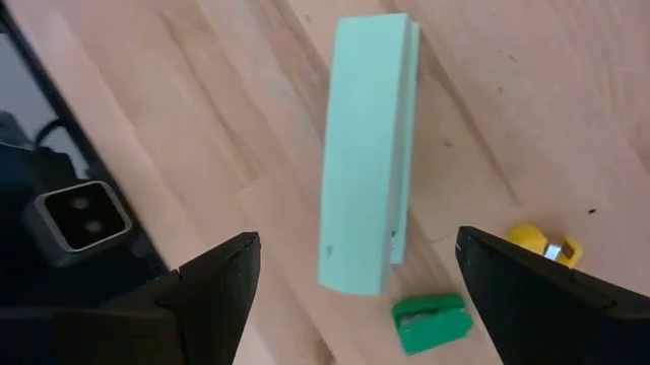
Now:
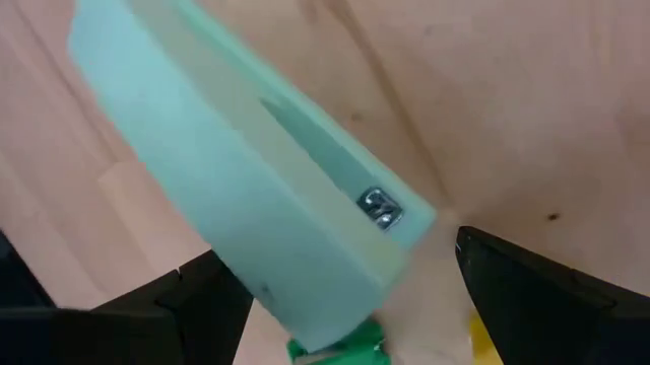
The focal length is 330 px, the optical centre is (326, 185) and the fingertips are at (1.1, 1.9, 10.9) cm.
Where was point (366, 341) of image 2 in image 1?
[453, 306]
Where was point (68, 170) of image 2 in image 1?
[212, 185]
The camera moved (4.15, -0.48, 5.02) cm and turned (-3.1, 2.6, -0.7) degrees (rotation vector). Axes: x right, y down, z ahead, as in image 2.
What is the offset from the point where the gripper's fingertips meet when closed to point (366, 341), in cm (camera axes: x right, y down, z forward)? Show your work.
Match in image 1: (453, 306)
Lens distortion: small
Without the rotation = (453, 306) rotated by (3.1, -2.6, 0.7) degrees = (433, 286)
Disparity in x = 433 - 366 = 67 px
Pixels from centre = 433 - 326 = 107 px
Depth = (focal length * move right - pixels from centre * move ahead) / disparity = (330 * 4.15 - 107 * 5.02) / 67 = (1369.5 - 537.14) / 67 = 832.36 / 67 = 12.4 cm
Right of the camera = (x - centre x) * depth / focal length = (366 - 326) * 12.4 / 330 = 1.5 cm
Down from the camera = (y - centre y) * depth / focal length = (341 - 185) * 12.4 / 330 = 5.9 cm
Offset = (right, down, depth) - fingertips = (1.5, 5.9, 12.4) - (1.1, 1.9, 10.9) = (0.4, 4.0, 1.5) cm
Would closing now pinch that exact spot? no
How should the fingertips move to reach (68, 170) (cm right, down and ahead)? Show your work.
Match in image 1: (212, 185)
Lens distortion: small
Without the rotation = (212, 185) rotated by (3.1, -2.6, 0.7) degrees = (195, 165)
Disparity in x = 195 - 68 = 127 px
Pixels from centre = 195 - 326 = -131 px
Depth = (focal length * move right - pixels from centre * move ahead) / disparity = (330 * 4.15 - (-131) * 5.02) / 127 = (1369.5 - (-657.62)) / 127 = 2027.12 / 127 = 16.0 cm
Right of the camera = (x - centre x) * depth / focal length = (68 - 326) * 16.0 / 330 = -12.5 cm
Down from the camera = (y - centre y) * depth / focal length = (170 - 185) * 16.0 / 330 = -0.7 cm
Offset = (right, down, depth) - fingertips = (-12.5, -0.7, 16.0) - (1.1, 1.9, 10.9) = (-13.6, -2.6, 5.1) cm
Would closing now pinch that exact spot? no
